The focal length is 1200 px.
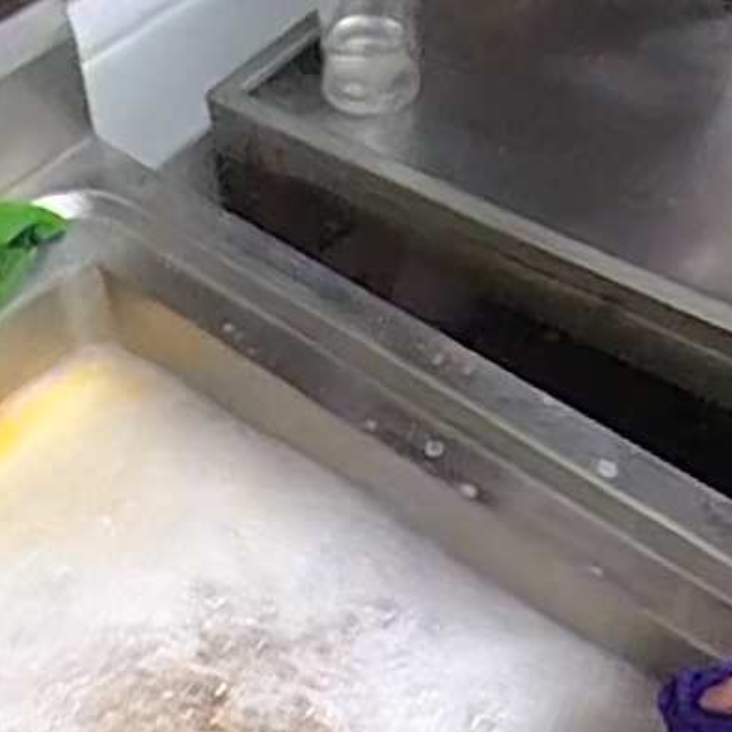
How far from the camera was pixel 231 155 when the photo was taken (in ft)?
2.734

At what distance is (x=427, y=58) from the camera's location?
0.829 m

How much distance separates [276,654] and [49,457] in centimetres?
20.5

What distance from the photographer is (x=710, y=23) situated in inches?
34.63

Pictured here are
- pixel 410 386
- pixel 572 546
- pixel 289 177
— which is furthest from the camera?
pixel 289 177

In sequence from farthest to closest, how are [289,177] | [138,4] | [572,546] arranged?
[138,4] > [289,177] > [572,546]

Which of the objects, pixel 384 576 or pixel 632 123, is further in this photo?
pixel 632 123

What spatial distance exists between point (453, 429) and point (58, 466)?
0.865ft

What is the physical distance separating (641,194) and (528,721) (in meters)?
0.439

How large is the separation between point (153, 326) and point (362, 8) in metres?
0.257

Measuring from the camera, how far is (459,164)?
85.3 centimetres

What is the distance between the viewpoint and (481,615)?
701 millimetres

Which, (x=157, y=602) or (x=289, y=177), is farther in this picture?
(x=289, y=177)

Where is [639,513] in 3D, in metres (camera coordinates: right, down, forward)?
(0.144, 0.078, 0.651)

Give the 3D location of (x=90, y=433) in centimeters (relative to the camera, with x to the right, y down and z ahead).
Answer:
(-18.2, 4.4, 78.7)

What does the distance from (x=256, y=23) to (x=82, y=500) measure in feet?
1.220

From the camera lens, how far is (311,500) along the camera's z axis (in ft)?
2.470

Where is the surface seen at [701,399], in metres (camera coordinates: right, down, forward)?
(0.188, 0.019, 0.693)

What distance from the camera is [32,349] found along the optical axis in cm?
79.7

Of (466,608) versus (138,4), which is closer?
(466,608)

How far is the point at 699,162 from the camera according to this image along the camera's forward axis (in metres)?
0.885

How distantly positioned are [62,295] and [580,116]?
1.274ft

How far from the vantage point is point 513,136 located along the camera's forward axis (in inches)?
35.68
